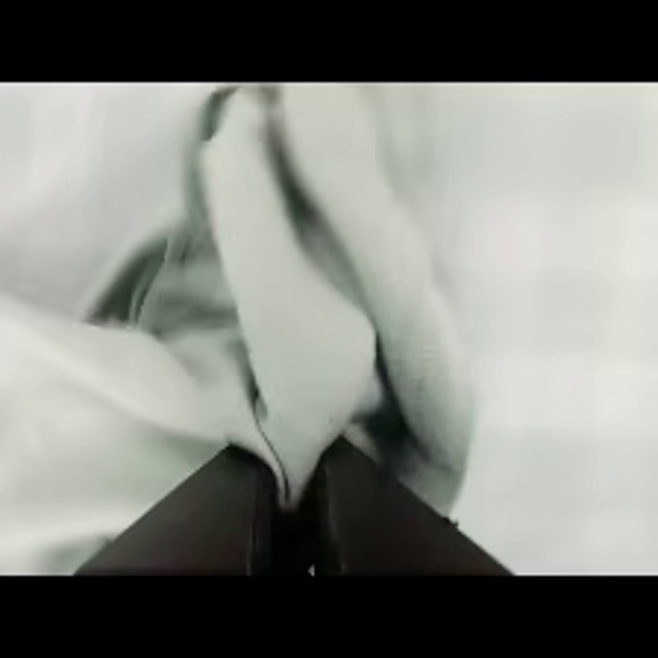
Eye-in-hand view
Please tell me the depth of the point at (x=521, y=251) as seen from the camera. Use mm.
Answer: 381 mm.
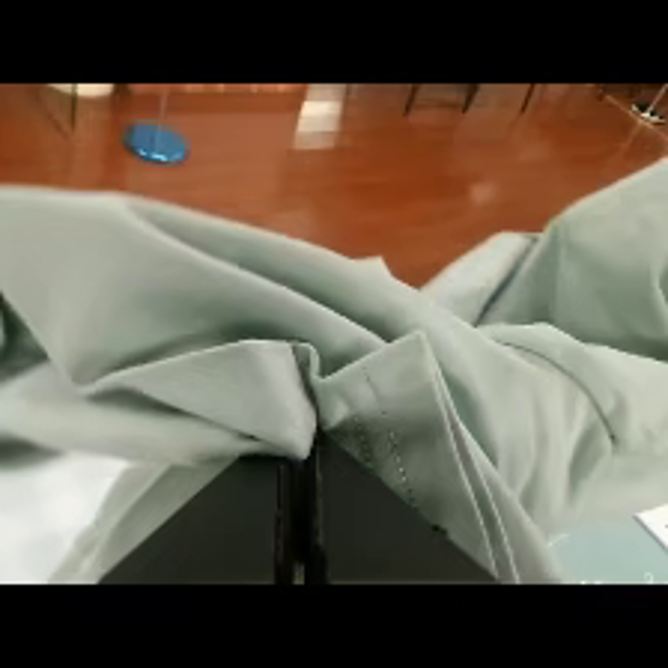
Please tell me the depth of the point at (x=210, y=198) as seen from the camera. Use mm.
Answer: 1184 mm.
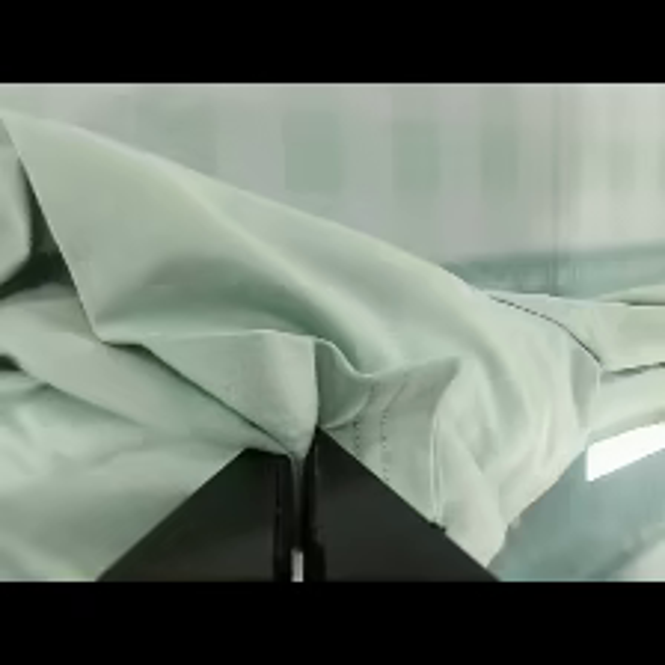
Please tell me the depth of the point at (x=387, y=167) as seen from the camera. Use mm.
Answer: 400 mm.
